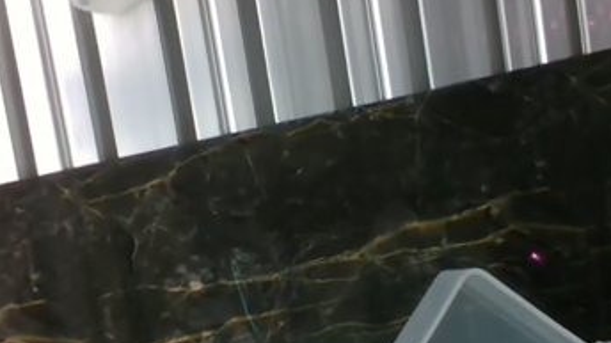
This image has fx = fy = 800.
How far would I have to move to get from the spot at 382,253 to the spot at 125,48 in a straight line? Use centimetres. Digits only. Answer: 16.3
Is the spot at 510,79 at less than 67 cm from the camera? Return a boolean. Answer: True
Estimate depth: the spot at 382,253. Use centimetres. Digits only. Answer: 40.4
For this image, determine the depth of the spot at 427,150. Use centimetres. Digits only. Answer: 40.1
Would you say the spot at 279,207 lies more than 20 cm from where the camera is? Return a boolean. Answer: True
what depth is the spot at 269,6 at
Use centimetres. Digits only. Answer: 39.7
